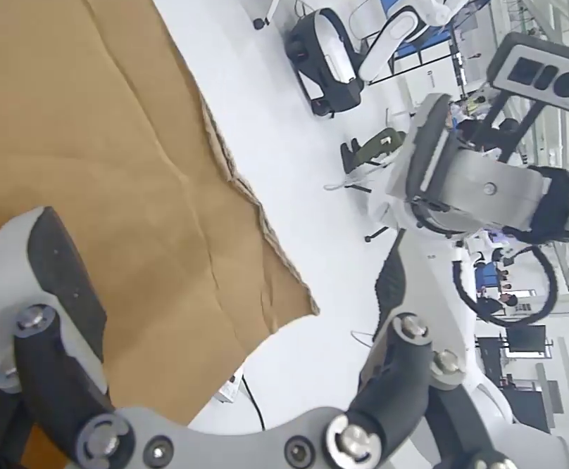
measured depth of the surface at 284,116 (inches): 84.6
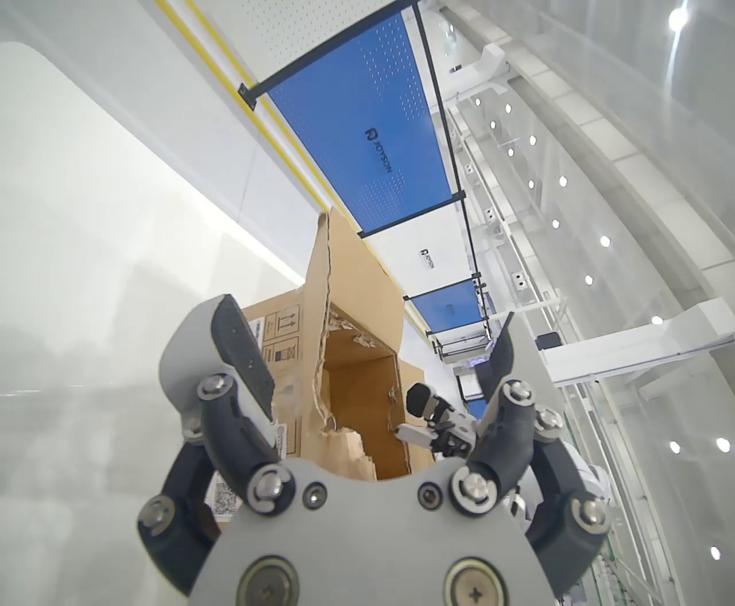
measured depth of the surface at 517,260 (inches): 285.0
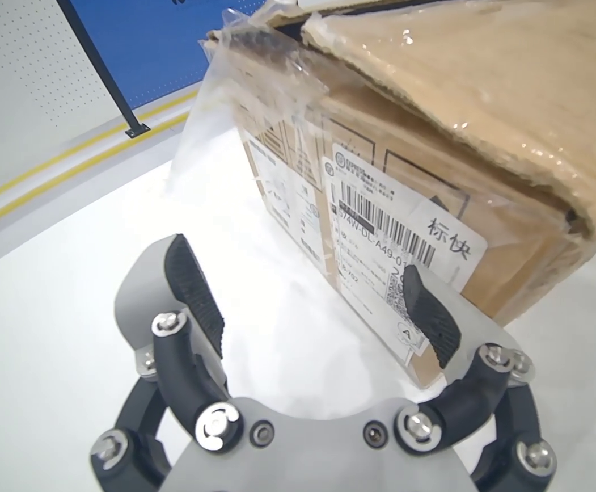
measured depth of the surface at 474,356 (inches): 2.8
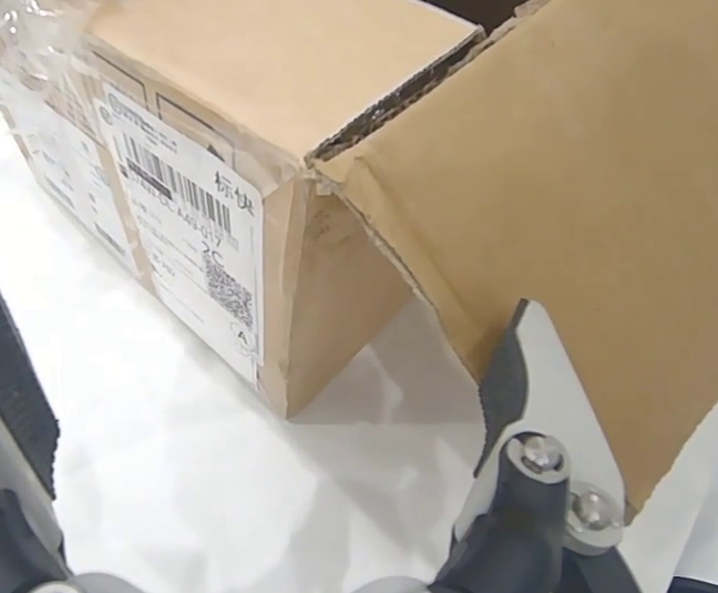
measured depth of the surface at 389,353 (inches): 11.1
